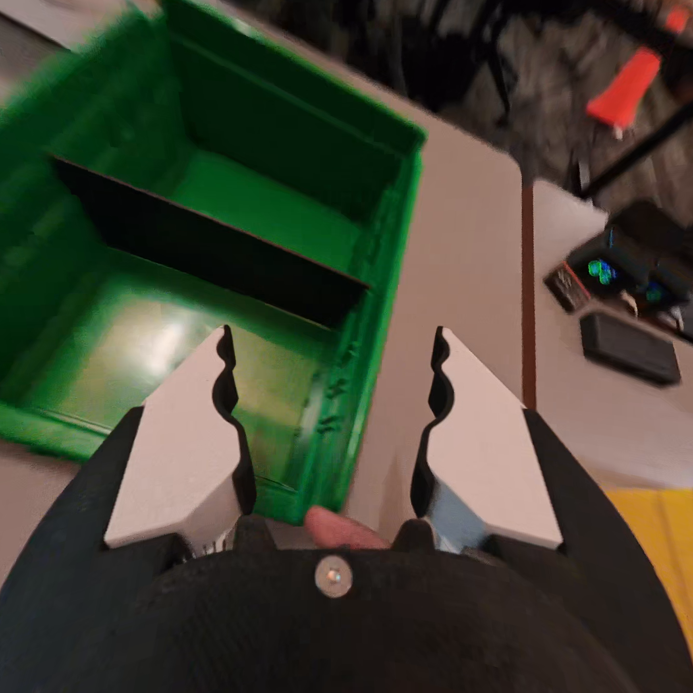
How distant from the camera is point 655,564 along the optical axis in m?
0.28

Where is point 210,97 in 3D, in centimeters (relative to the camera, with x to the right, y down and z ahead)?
(-11.5, -20.6, 26.6)

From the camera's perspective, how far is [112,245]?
0.24 metres

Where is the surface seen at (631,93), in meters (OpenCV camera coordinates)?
(1.905, -1.702, 2.293)

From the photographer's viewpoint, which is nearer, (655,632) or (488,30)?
(655,632)

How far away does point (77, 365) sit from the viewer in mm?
206

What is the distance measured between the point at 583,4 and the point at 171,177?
1.62 m

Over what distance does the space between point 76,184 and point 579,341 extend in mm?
499

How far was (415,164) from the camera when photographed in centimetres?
24.8

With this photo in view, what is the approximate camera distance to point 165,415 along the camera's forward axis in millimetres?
81

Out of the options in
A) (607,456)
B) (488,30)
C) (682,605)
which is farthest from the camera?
(488,30)

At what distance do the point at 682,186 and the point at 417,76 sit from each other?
2.37 m

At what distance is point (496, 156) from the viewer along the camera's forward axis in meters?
0.48

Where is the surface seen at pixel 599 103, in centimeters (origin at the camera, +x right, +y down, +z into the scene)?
(175.8, -170.5, 237.6)

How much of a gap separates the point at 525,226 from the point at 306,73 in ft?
1.13

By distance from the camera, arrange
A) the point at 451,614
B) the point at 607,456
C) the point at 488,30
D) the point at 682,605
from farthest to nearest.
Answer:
the point at 488,30 → the point at 607,456 → the point at 682,605 → the point at 451,614

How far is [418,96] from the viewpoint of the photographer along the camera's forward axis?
166.3 centimetres

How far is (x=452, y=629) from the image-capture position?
4.4 centimetres

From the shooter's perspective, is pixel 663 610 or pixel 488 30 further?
pixel 488 30

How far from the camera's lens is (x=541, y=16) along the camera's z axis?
1494 mm

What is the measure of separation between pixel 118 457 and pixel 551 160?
102.82 inches

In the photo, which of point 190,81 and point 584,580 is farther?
point 190,81

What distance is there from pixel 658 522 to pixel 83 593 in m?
0.40
